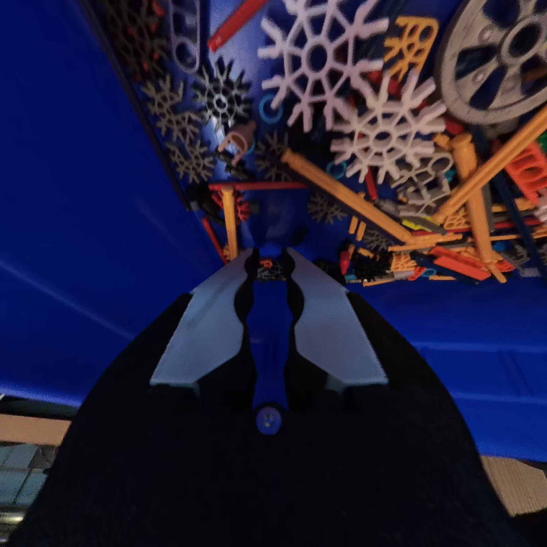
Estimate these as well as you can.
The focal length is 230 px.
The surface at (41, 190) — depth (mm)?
I'd estimate 62 mm.

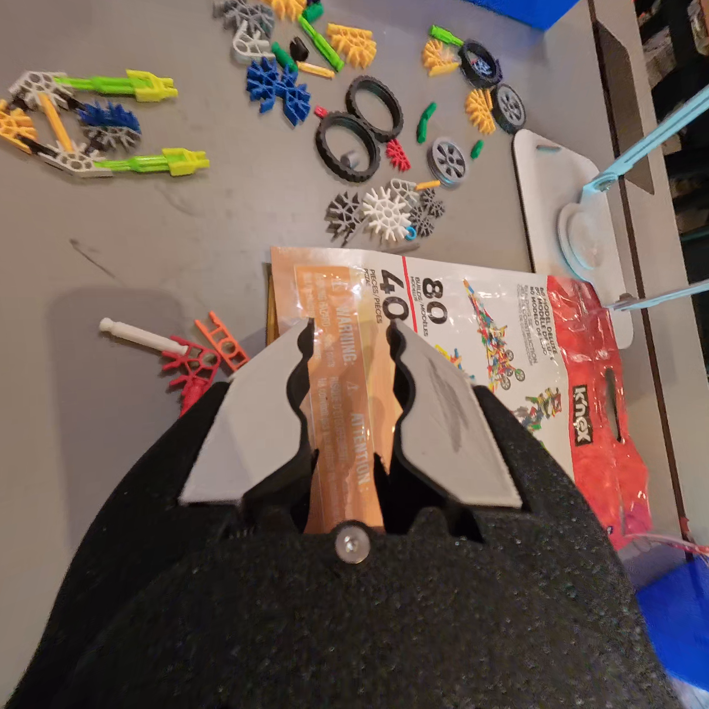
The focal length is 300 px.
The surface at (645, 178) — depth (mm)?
I'd estimate 433 mm.

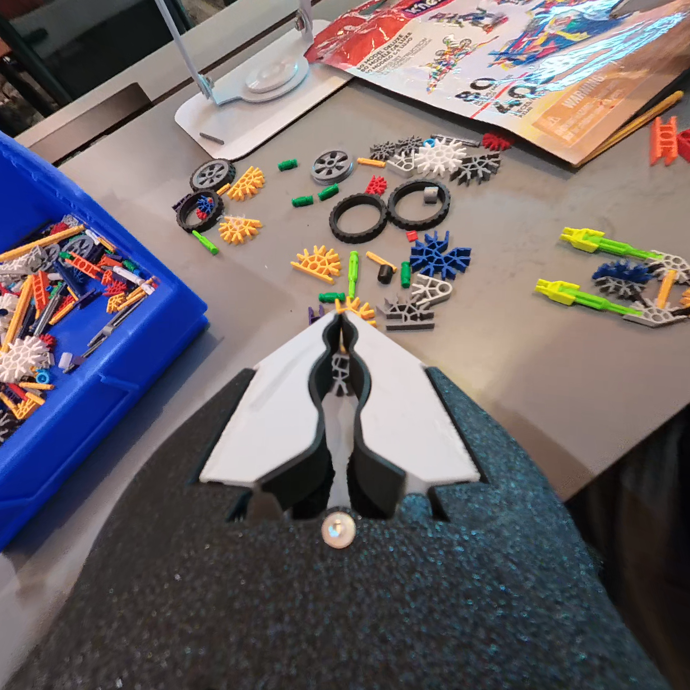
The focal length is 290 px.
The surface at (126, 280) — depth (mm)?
I'd estimate 241 mm.

